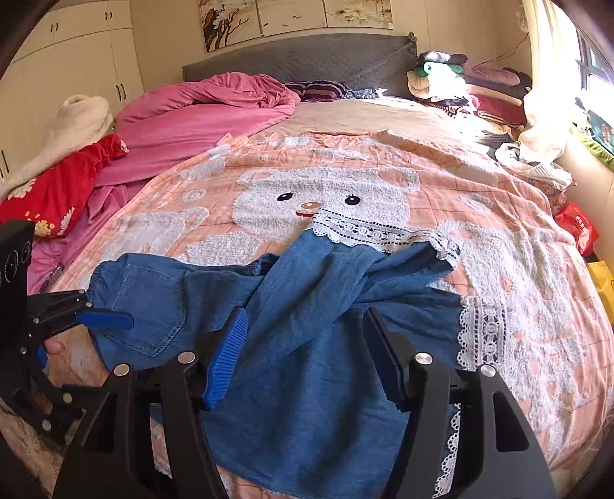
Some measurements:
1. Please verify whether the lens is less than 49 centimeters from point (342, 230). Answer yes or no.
yes
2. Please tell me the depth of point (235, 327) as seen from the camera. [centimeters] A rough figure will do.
roughly 10 centimeters
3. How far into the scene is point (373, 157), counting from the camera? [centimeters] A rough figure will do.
roughly 50 centimeters
